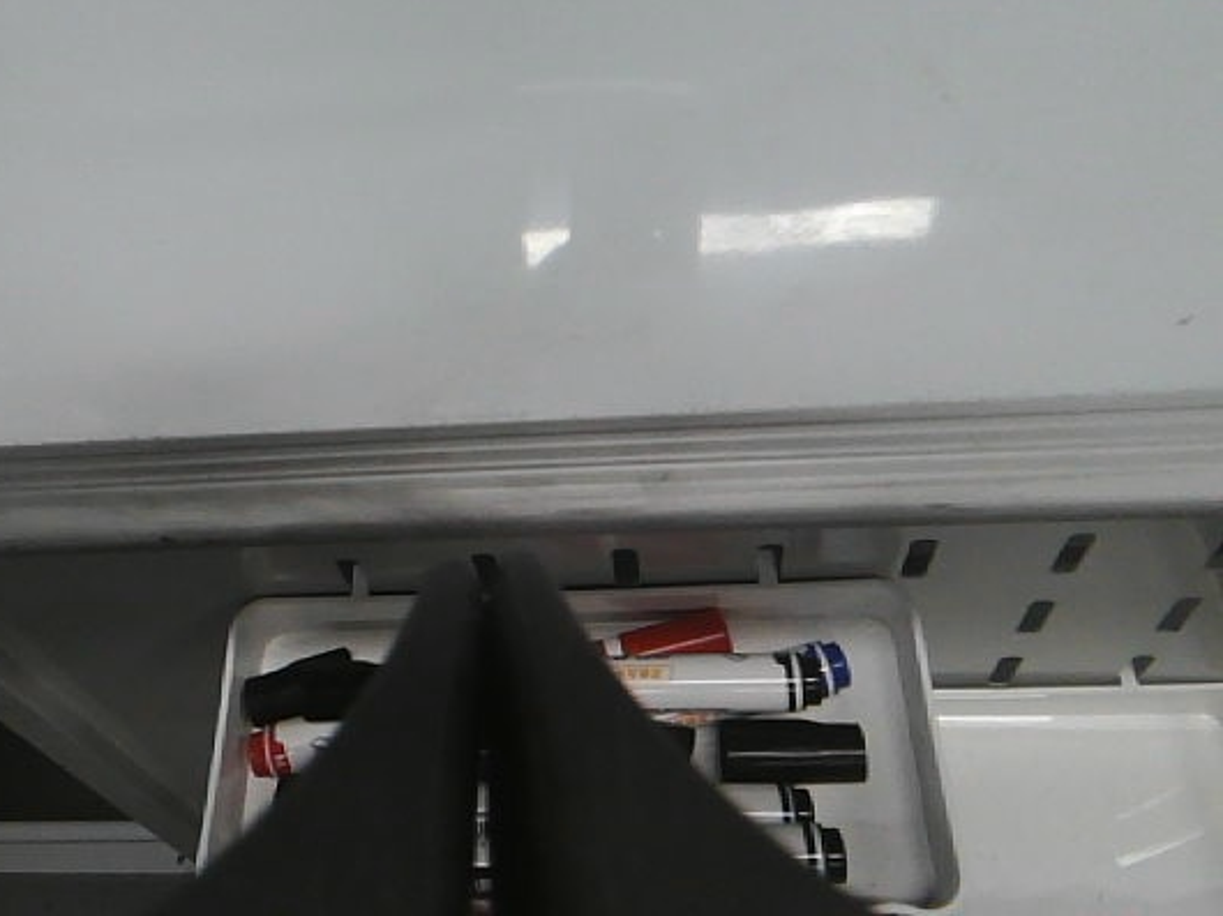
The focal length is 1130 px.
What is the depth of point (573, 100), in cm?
18.6
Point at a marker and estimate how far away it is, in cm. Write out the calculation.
Pixel: (799, 679)
Opposite edges: (727, 653), (731, 710)
Span in pixels = √((731 − 727)² + (710 − 653)²) = 57 px
Physical span ≈ 1.5 cm
Distance from the camera = focal length × physical span ÷ span in pixels = 1130 × 1.5 ÷ 57 = 29.7 cm
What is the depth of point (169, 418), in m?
0.202
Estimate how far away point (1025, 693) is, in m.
0.366
